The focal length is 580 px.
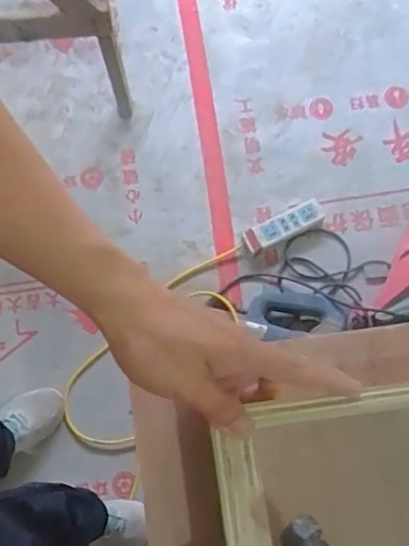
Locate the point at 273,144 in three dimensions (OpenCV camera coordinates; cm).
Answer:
(15.5, -28.6, 139.7)

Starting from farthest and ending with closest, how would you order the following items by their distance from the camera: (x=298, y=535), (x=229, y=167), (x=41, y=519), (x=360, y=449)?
(x=229, y=167)
(x=41, y=519)
(x=360, y=449)
(x=298, y=535)

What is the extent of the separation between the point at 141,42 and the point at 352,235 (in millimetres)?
680

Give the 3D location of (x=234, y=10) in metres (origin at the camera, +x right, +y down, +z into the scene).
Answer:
(0.067, -0.616, 1.505)

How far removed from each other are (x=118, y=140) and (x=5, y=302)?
45.9cm

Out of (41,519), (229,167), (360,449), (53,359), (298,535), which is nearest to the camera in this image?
(298,535)

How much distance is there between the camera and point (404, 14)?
1.532 meters

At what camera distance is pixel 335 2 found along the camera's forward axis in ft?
5.027

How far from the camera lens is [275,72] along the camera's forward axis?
57.53 inches

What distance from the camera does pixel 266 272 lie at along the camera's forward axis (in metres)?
1.289

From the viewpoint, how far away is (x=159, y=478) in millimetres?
447

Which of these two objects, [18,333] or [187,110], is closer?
[18,333]

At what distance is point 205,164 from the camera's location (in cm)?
138.0

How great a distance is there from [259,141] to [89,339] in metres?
0.600

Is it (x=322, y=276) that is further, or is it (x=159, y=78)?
(x=159, y=78)

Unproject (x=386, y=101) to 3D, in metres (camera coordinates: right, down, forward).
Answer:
(0.419, -0.387, 1.443)

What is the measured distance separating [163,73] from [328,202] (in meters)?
0.500

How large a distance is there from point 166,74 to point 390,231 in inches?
25.06

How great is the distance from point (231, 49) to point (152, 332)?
1.259 m

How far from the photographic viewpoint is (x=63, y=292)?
0.357 meters

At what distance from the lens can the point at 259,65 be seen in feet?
4.814

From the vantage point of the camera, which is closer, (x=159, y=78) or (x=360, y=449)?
(x=360, y=449)

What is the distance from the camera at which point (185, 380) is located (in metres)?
0.353
